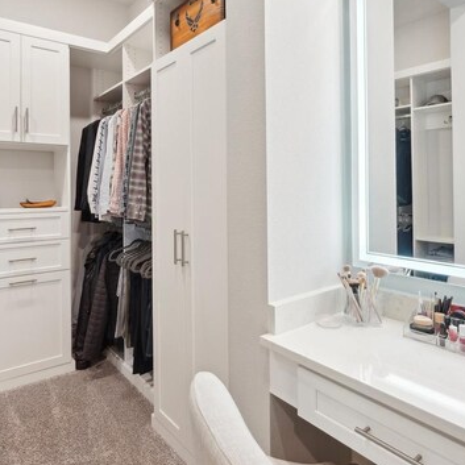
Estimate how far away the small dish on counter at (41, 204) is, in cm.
260.5
